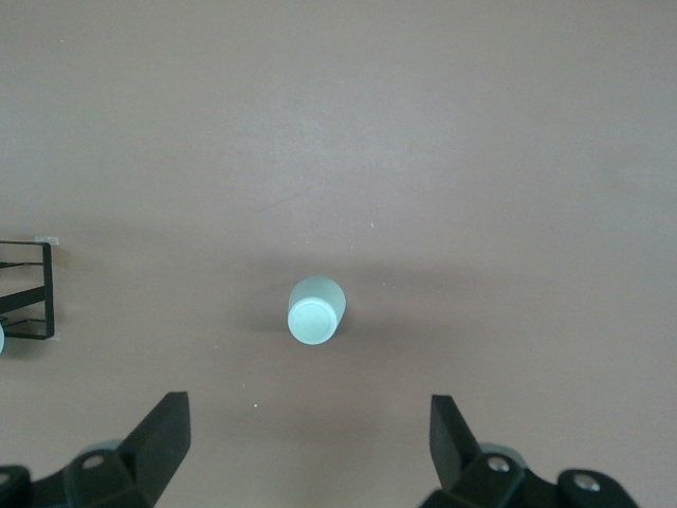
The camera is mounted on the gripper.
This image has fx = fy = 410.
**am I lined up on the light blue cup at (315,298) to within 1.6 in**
Yep.

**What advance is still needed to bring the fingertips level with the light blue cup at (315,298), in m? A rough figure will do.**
Approx. 0.30 m.

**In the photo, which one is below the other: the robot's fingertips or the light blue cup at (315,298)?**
The robot's fingertips.

